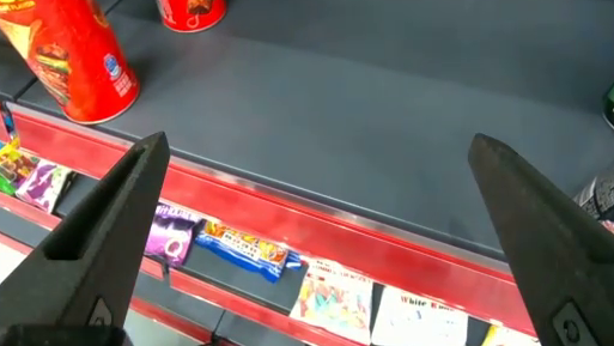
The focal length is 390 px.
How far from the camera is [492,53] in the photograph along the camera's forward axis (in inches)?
13.63

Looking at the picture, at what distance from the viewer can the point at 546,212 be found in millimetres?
91

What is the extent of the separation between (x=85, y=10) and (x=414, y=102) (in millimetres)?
250

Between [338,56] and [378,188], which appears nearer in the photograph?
[378,188]

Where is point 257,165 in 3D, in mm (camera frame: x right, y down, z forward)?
(-36, -5, 290)

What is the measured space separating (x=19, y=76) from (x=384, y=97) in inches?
13.51

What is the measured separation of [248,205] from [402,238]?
10.8 centimetres

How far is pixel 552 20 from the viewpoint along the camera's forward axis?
0.369m

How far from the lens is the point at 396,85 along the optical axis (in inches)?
12.97

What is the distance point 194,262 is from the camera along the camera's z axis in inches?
26.91

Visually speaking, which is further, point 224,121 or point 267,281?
point 267,281

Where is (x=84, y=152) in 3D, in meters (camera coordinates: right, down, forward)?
(-0.189, -0.017, 0.327)

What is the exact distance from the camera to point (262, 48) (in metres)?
0.365

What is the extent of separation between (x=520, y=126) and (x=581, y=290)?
0.251 m

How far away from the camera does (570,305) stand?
0.272 feet

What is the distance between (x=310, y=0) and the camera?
0.403 meters

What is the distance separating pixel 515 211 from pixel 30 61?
30.4 cm

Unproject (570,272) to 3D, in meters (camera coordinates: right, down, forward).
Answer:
(0.052, 0.020, 0.083)

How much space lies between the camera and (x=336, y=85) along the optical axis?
0.333 metres

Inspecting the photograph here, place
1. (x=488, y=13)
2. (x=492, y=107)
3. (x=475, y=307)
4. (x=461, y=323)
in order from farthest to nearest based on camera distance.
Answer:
(x=461, y=323), (x=488, y=13), (x=492, y=107), (x=475, y=307)

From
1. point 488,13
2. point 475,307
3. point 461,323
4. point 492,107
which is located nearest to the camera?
point 475,307

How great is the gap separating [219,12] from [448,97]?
231mm

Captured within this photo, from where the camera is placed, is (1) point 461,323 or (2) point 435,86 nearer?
(2) point 435,86
